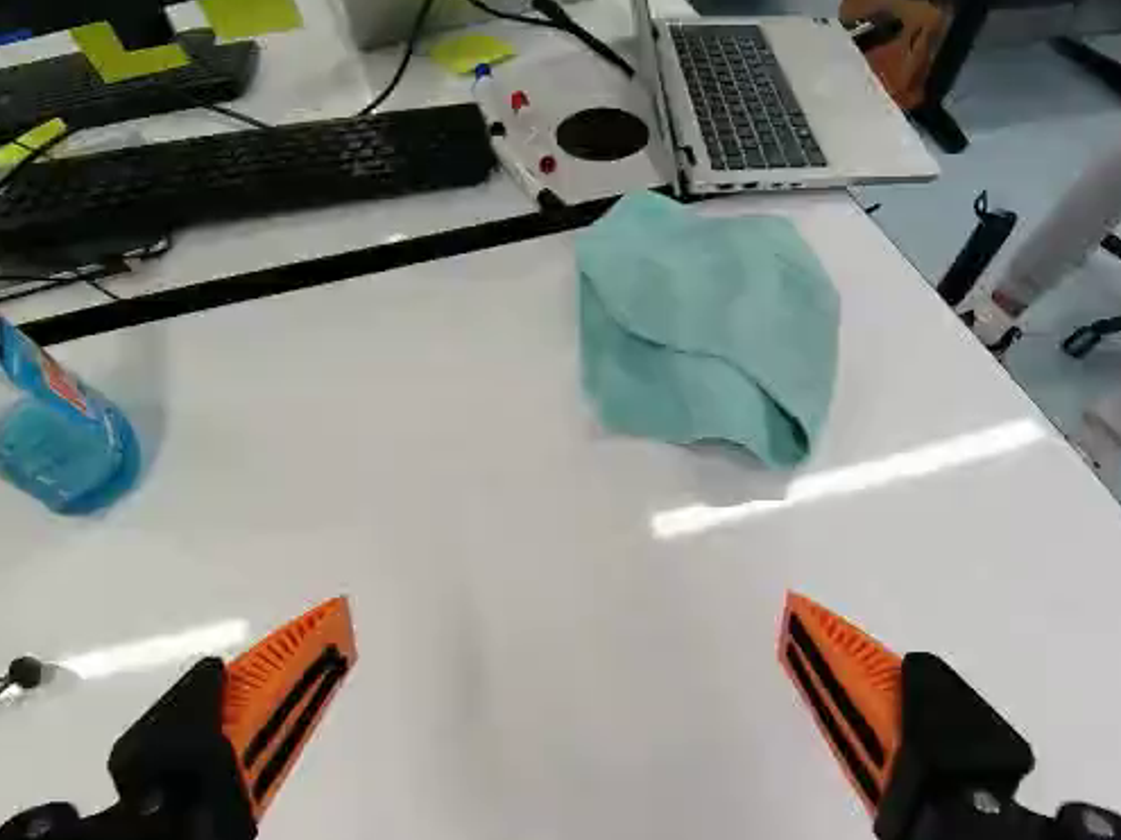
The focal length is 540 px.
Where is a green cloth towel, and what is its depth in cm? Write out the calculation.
Pixel: (707, 313)
Opposite edges: (579, 304), (835, 353)
Size in the image = sqrt((835 - 579)^2 + (353 - 304)^2) = 261 px
True size: about 17.9 cm
Distance = focal length * true size / size in the image = 540 * 17.9 / 261 = 37.0 cm
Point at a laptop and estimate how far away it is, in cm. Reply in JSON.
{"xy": [768, 103], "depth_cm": 52.4}
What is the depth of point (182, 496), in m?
0.353
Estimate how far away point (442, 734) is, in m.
0.278
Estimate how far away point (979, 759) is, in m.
0.103
